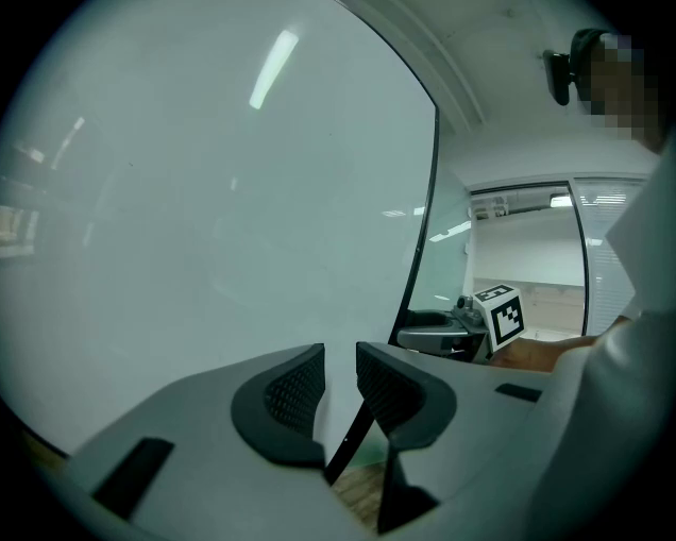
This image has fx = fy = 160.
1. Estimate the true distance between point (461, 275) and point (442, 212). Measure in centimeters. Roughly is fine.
Approximately 48 cm
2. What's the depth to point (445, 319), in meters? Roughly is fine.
Approximately 0.23 m
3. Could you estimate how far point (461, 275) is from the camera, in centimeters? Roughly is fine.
Approximately 99 cm
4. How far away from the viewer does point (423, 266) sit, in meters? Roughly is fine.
Approximately 0.83 m
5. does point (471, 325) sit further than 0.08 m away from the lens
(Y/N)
Y
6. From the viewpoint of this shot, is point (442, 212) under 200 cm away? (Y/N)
Y
